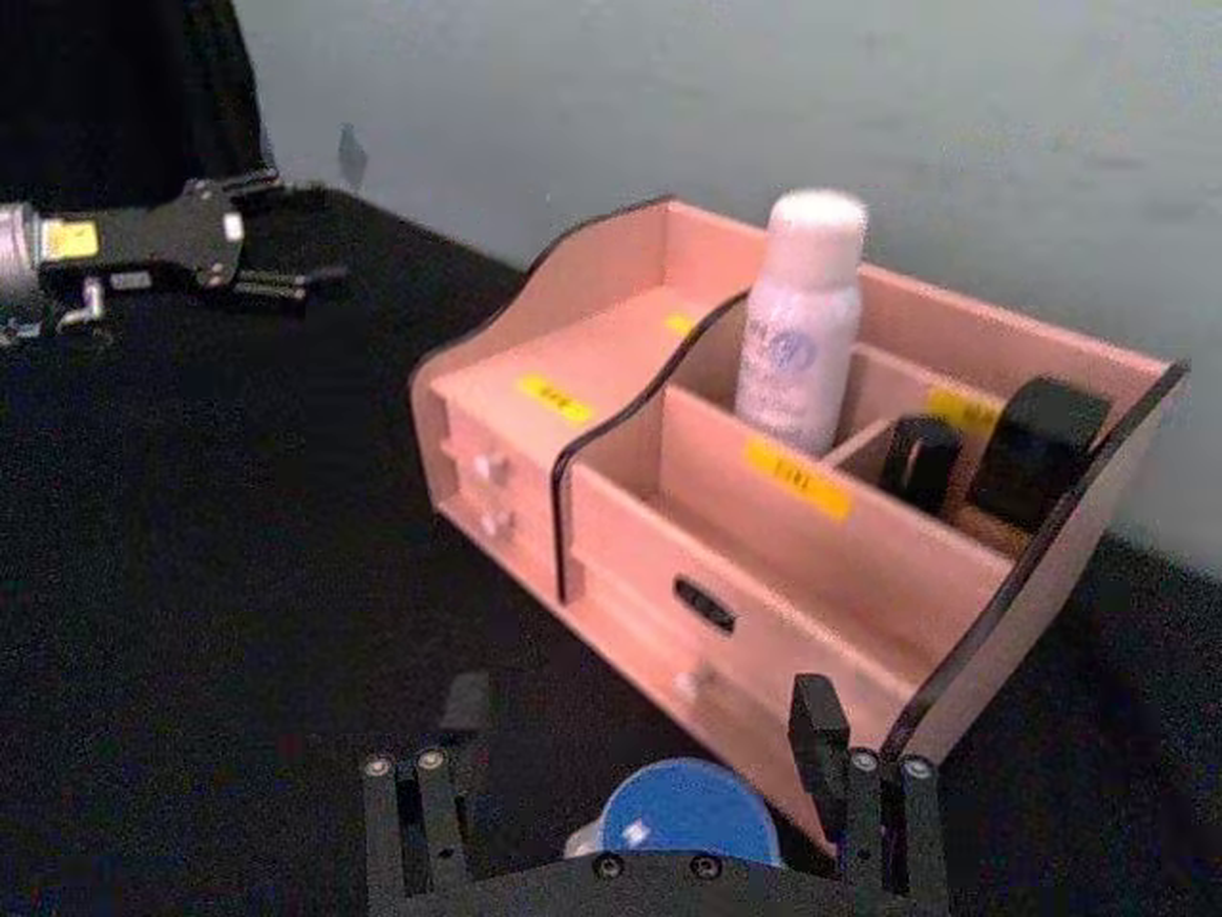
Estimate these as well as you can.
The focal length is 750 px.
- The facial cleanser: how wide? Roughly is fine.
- 0.04m
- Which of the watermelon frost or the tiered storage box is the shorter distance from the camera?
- The watermelon frost
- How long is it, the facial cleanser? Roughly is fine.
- 0.10m
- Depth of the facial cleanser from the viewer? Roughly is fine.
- 0.28m
